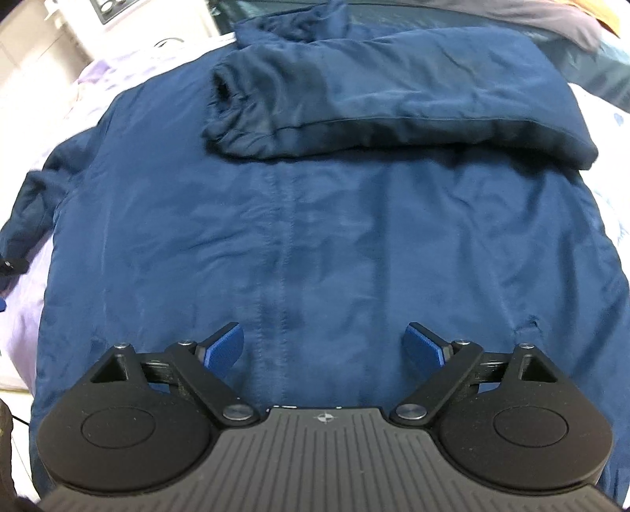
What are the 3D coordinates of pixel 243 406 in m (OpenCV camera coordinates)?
(-0.018, 0.033, 0.060)

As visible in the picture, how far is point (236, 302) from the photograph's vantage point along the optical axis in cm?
18.6

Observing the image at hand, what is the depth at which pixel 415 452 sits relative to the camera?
0.150 feet

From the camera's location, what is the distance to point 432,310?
0.161 meters

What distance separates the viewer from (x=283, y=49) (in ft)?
0.693

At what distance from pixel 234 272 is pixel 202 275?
2.8cm

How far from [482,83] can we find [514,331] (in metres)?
0.194

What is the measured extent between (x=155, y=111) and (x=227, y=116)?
143mm

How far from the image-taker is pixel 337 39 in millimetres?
219

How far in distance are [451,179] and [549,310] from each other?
0.114m

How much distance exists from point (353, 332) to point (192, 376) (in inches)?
4.20

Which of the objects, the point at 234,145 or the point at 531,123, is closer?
the point at 531,123

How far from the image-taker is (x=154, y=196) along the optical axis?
22.0 cm

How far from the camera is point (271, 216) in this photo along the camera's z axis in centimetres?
20.7

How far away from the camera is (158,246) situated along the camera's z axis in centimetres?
21.6

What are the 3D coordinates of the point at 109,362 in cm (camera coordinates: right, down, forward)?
(-6.7, 3.1, 7.0)

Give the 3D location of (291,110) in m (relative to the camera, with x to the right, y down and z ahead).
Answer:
(-0.024, -0.118, 0.202)

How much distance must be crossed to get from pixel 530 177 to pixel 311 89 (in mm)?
183

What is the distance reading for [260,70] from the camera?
21.1 centimetres
